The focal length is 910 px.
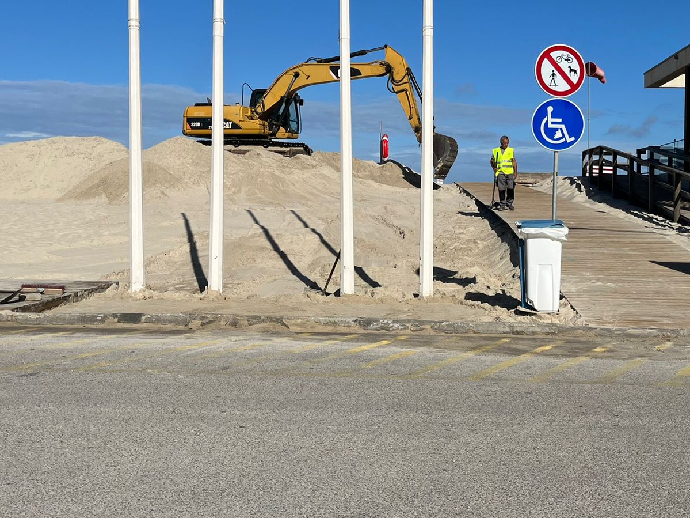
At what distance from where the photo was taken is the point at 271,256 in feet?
63.1

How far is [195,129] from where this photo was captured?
3748 cm

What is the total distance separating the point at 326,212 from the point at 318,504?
939 inches

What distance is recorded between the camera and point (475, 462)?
500 centimetres

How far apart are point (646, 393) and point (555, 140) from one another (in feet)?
16.5

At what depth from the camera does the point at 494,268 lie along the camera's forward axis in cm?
1761

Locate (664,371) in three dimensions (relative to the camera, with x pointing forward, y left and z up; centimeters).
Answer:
(775, -276, -97)

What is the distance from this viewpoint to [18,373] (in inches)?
302

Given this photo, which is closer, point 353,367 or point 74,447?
point 74,447

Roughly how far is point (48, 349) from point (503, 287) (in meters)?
7.19

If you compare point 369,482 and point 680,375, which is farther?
point 680,375

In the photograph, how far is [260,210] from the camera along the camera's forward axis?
28090 millimetres

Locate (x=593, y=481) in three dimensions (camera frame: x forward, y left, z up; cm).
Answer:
(464, -127, -113)

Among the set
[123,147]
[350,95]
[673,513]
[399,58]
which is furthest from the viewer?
[123,147]

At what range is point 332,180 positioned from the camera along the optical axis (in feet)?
132

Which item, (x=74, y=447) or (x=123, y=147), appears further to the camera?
(x=123, y=147)

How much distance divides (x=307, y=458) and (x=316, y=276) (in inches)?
494

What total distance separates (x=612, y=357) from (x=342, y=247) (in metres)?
5.27

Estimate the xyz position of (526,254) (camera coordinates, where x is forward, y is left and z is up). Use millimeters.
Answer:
(11122, -2237, 49)

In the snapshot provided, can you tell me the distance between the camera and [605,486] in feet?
14.9

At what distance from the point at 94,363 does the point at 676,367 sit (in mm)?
5130

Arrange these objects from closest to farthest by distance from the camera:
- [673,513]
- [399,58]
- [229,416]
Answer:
1. [673,513]
2. [229,416]
3. [399,58]

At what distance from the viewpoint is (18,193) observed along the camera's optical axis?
134ft
